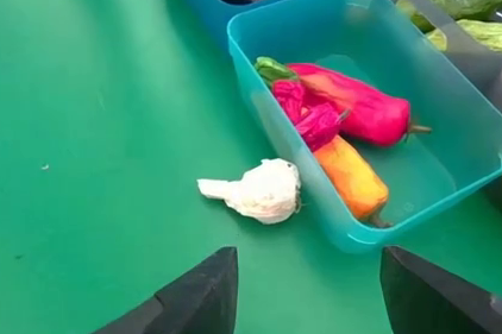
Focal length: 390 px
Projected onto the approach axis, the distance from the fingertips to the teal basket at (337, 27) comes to 261 millimetres.
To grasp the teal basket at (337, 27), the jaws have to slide right.
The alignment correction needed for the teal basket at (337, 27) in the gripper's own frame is 41 millimetres right and 78 millimetres up.
